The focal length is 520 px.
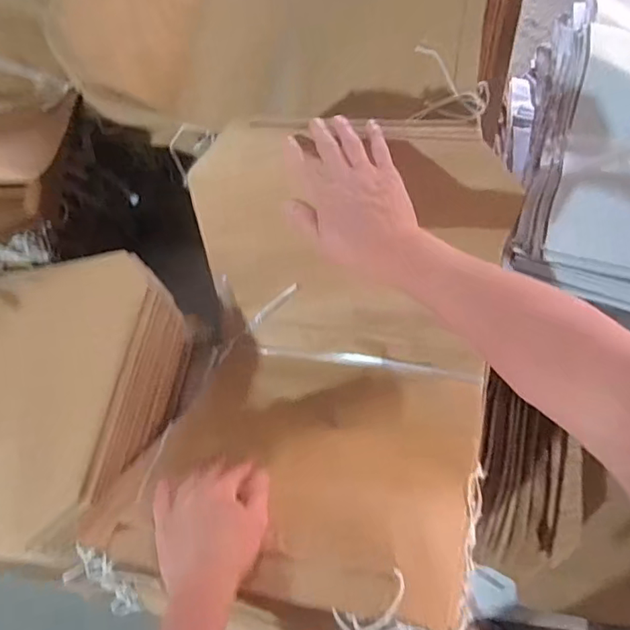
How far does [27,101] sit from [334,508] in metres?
0.767

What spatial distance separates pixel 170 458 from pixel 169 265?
2.596 ft

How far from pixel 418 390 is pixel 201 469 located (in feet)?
0.898

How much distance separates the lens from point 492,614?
3.594 feet

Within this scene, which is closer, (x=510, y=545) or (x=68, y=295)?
(x=68, y=295)

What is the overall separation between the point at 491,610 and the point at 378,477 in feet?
2.538

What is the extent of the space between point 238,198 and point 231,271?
0.375ft

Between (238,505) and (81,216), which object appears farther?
(81,216)

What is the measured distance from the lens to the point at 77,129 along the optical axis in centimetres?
92.4

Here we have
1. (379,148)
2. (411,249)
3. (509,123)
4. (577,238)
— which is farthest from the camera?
(509,123)

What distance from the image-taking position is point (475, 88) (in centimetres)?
66.1

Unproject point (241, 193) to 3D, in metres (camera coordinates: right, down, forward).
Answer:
(-0.083, -0.138, 0.605)

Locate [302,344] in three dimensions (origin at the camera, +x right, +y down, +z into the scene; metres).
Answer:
(-0.016, 0.042, 0.723)

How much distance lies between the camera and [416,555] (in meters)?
0.436

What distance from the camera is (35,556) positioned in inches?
20.81

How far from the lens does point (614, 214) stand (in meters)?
0.782

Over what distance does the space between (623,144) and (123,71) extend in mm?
735

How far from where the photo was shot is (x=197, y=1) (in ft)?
2.579

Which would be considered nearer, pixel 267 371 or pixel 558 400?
pixel 558 400

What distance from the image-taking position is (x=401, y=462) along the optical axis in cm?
56.7

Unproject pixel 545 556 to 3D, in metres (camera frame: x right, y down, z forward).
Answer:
(0.420, 0.441, 0.926)

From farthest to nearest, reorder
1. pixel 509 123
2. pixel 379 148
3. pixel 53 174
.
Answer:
pixel 509 123 → pixel 53 174 → pixel 379 148

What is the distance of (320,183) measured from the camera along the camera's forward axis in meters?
0.492
